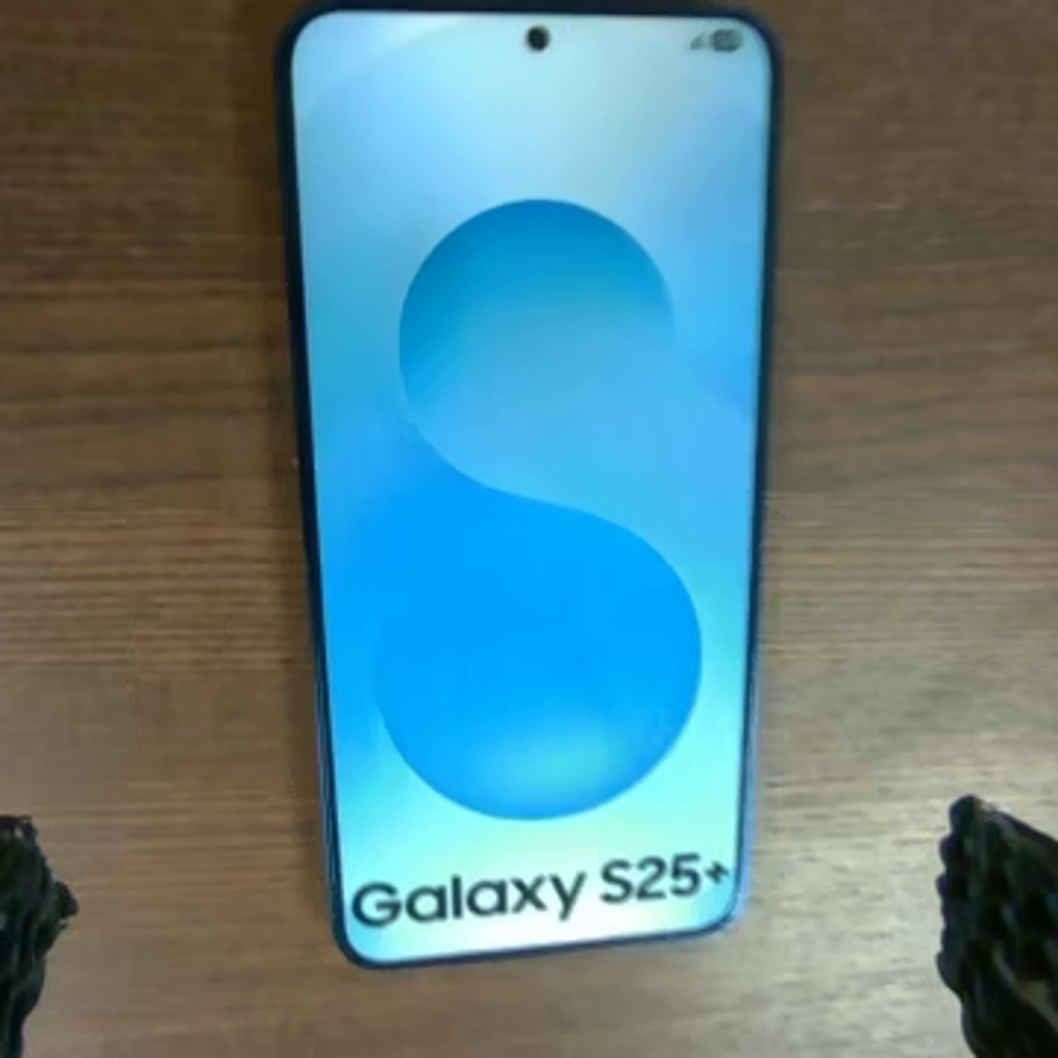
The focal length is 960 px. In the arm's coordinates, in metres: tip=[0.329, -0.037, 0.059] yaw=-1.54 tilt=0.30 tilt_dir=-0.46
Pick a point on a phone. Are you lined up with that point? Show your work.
Phone: pixel (533, 151)
Spot straight below the gripper: (443, 657)
Error right in the image ≈ 0.013 m
Error up in the image ≈ 0.080 m
Image right, in the arm's axes = (cos(yaw), sin(yaw)) = (cos(-1.54), sin(-1.54)) = (0.031, -1.000)
Image up, in the arm's axes = (-sin(yaw), cos(yaw)) = (1.000, 0.031)
Move = error right × image right + error up × image up = 0.013 × (0.031, -1.000) + 0.080 × (1.000, 0.031) = (0.080, -0.011) m
New position = tip + move = (0.329, -0.037) + (0.080, -0.011) = (0.409, -0.048) m
Length of the move = √(0.080² + (-0.011)²) = 0.081 m
Lined up (within 0.02 m)? 0.081 ≥ 0.02, so no
